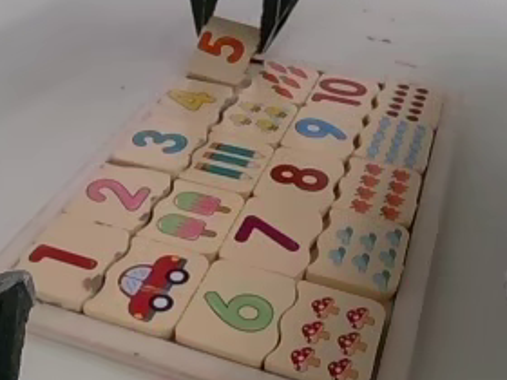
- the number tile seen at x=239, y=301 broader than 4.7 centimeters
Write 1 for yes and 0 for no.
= 0
